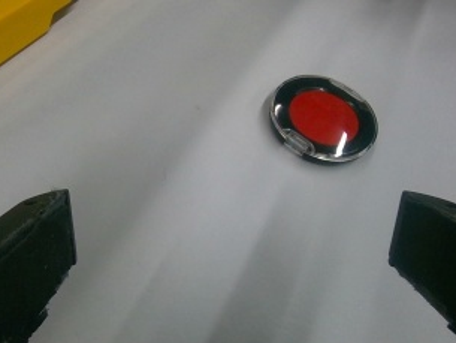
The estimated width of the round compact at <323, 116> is 0.061 m.
